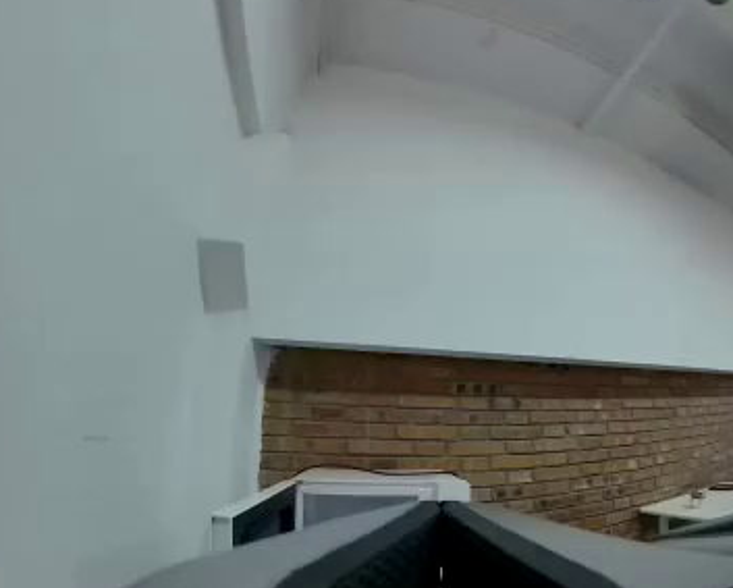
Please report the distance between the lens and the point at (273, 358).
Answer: About 1.148 m.
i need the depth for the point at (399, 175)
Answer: About 1.324 m.
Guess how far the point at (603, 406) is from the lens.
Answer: About 1.080 m.
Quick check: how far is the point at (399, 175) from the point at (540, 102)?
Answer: About 1.345 m.
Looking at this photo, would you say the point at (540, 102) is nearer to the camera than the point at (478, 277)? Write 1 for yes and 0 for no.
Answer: 0
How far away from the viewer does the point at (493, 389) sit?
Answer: About 1.113 m.
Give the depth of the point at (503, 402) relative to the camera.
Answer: About 1.090 m.
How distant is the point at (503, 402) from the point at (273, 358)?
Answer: About 0.903 m.
